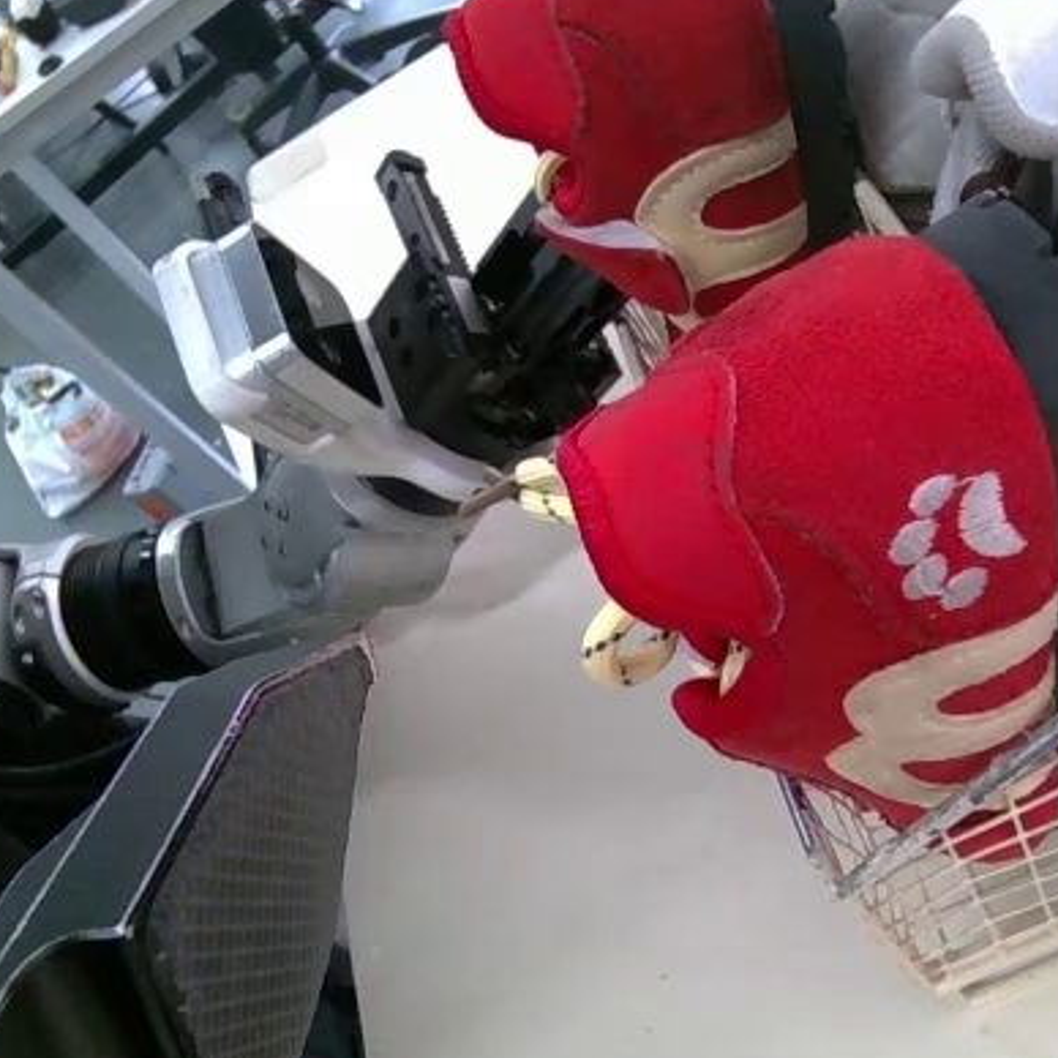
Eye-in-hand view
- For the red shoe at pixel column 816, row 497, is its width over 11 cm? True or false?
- false
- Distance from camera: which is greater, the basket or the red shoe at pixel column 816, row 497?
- That's the basket.
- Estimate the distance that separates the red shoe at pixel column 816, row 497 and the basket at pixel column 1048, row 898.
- It's about 16.1 cm.
